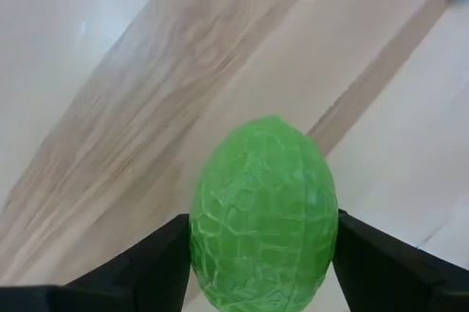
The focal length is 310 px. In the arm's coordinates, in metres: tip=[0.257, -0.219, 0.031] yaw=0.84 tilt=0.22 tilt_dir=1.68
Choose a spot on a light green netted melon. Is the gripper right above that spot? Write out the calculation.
Light green netted melon: at (263, 214)
Spot straight below the gripper: (258, 226)
Offset right in the picture ≈ -0.005 m
Offset up in the picture ≈ 0.013 m
Picture right, in the arm's axes = (cos(yaw), sin(yaw)) = (cos(0.84), sin(0.84)) = (0.667, 0.745)
Picture up, in the arm's axes = (-sin(yaw), cos(yaw)) = (-0.745, 0.667)
Move = offset right × picture right + offset up × picture up = -0.005 × (0.667, 0.745) + 0.013 × (-0.745, 0.667) = (-0.013, 0.005) m
New position = tip + move = (0.257, -0.219) + (-0.013, 0.005) = (0.244, -0.214) m
Distance to move = √((-0.013)² + 0.005²) = 0.014 m
Lined up (within 0.02 m)? 0.014 < 0.02, so yes
